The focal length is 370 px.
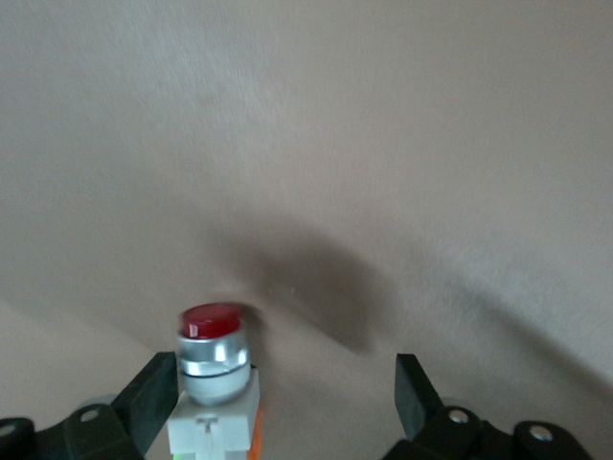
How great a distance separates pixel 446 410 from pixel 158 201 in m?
0.135

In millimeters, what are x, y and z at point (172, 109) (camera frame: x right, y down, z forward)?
(-57, -52, 154)

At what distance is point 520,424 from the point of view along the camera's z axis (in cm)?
10.0

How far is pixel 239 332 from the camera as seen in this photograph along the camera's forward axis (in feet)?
0.485

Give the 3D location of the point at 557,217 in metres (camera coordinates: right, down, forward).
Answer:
(0.107, -0.007, 0.159)

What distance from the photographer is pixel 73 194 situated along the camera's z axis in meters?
0.160

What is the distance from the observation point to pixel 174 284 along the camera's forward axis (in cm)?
16.6

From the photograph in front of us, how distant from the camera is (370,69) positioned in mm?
150

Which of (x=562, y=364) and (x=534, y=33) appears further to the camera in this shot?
(x=562, y=364)

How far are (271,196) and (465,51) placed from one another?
0.325ft

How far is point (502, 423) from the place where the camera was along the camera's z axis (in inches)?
6.87

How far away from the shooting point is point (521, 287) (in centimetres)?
16.4

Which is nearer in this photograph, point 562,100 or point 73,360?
point 562,100

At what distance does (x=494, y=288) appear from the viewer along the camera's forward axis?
0.539ft

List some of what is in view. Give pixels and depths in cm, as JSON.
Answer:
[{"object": "button", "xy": [214, 378], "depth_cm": 14.0}]

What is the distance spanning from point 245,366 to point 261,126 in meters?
0.098

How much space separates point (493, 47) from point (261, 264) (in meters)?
0.132
